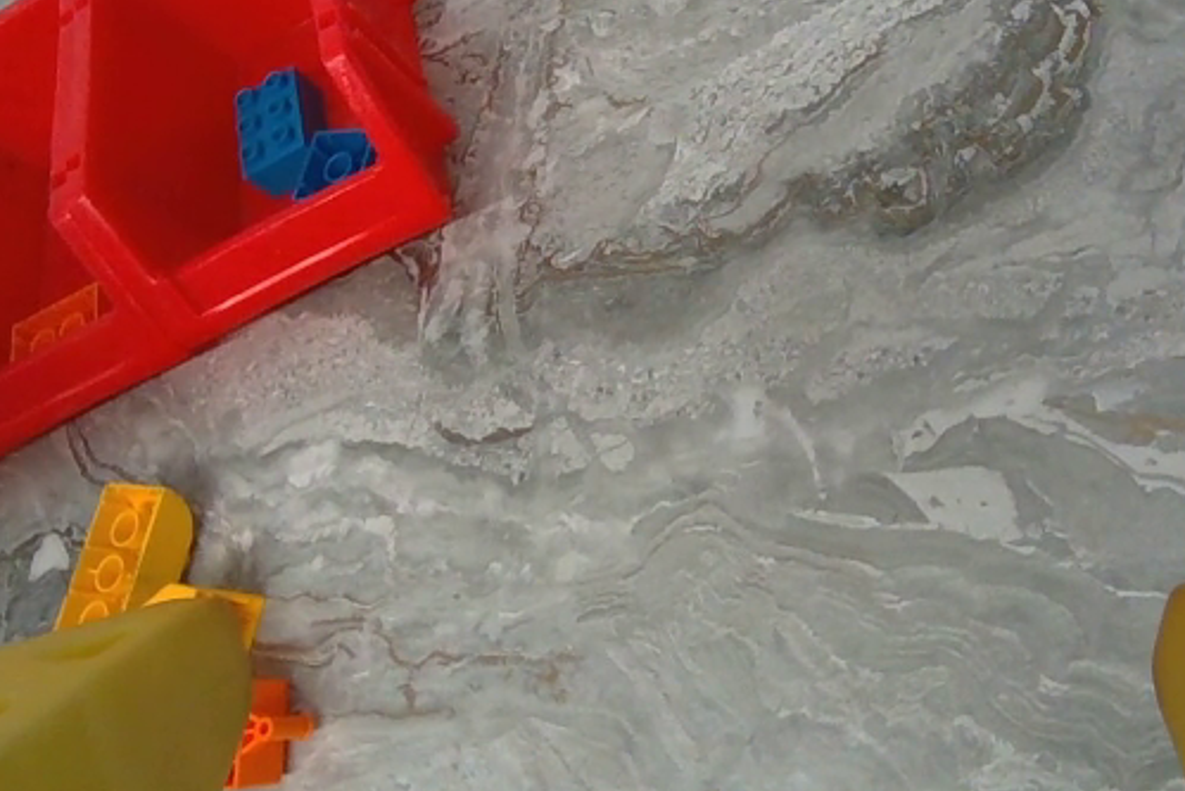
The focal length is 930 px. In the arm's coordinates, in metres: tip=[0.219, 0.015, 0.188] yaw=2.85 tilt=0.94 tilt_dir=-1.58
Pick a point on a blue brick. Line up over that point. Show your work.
Blue brick: at (279, 112)
Going straight down, the gripper lands at: (947, 689)
Offset right in the image ~ -0.242 m
Offset up in the image ~ 0.230 m
Image right, in the arm's axes = (cos(yaw), sin(yaw)) = (cos(2.85), sin(2.85)) = (-0.958, 0.287)
Image up, in the arm's axes = (-sin(yaw), cos(yaw)) = (-0.287, -0.958)
Move = offset right * image right + offset up * image up = -0.242 * (-0.958, 0.287) + 0.230 * (-0.287, -0.958) = (0.166, -0.290) m
New position = tip + move = (0.219, 0.015) + (0.166, -0.290) = (0.385, -0.275) m
Length of the move = sqrt(0.166**2 + (-0.290)**2) = 0.334 m
Lined up before moving (within 0.02 m)? 0.334 >= 0.02, so no
